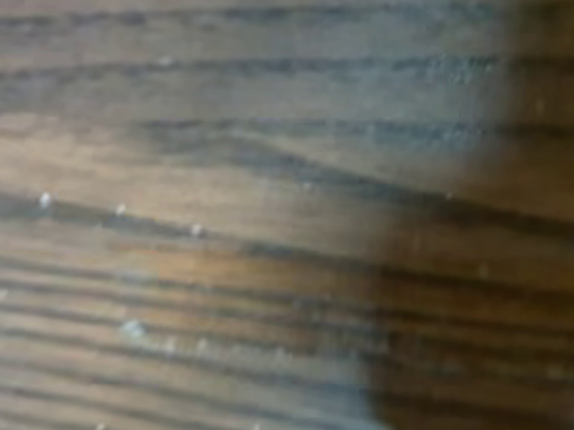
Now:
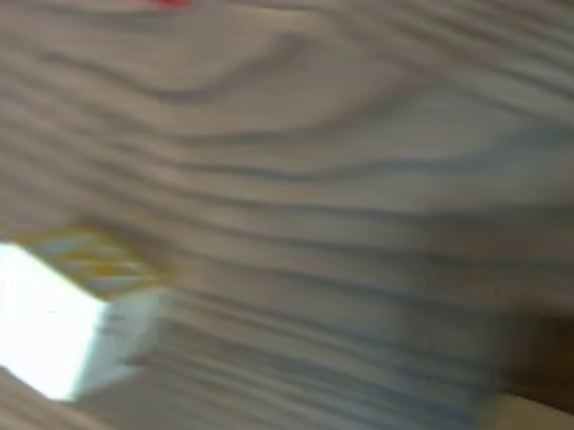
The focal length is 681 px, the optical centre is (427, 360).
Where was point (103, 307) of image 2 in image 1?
out of view
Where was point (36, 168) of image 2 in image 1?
out of view
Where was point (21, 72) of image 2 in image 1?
out of view
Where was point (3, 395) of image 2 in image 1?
out of view
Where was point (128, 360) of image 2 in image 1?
out of view
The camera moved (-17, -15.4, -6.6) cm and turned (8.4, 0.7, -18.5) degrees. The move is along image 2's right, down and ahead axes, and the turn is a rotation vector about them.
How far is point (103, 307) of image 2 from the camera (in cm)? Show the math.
Match in image 1: out of view, so can't triangulate
Depth by eye ≈ 15.8 cm
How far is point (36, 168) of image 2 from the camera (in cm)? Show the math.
Match in image 1: out of view, so can't triangulate
Depth by eye ≈ 18.6 cm
